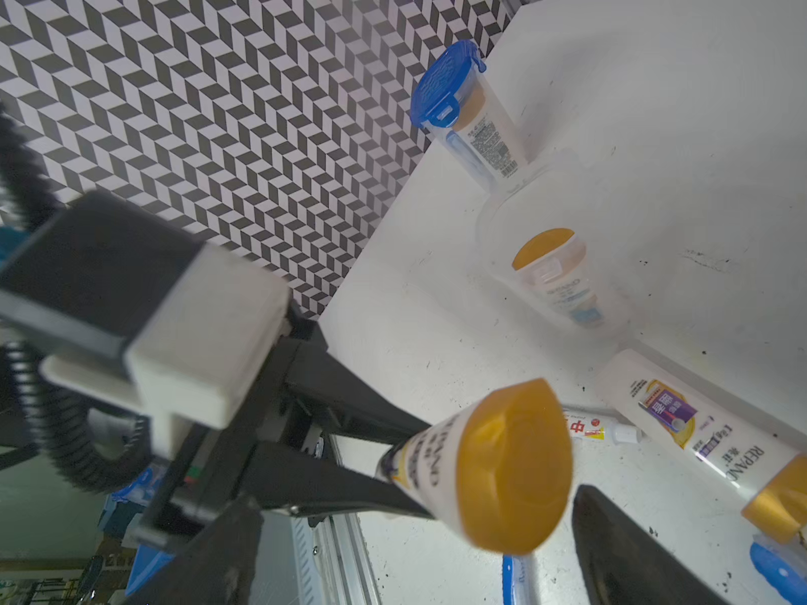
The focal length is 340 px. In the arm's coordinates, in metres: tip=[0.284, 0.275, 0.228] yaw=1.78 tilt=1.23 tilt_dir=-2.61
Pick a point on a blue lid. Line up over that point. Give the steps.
Blue lid: pixel (435, 106)
Going straight down, the gripper lands at: (620, 556)
Error right in the picture ≈ -0.008 m
Error up in the picture ≈ 0.358 m
Picture right, in the arm's axes = (cos(yaw), sin(yaw)) = (cos(1.78), sin(1.78)) = (-0.208, 0.978)
Picture up, in the arm's axes = (-sin(yaw), cos(yaw)) = (-0.978, -0.208)
Move = error right × picture right + error up × picture up = -0.008 × (-0.208, 0.978) + 0.358 × (-0.978, -0.208) = (-0.348, -0.082) m
Target = tip + move = (0.284, 0.275) + (-0.348, -0.082) = (-0.064, 0.193) m
Distance to move = √((-0.348)² + (-0.082)²) = 0.358 m
Lined up before moving (within 0.02 m)? 0.358 ≥ 0.02, so no
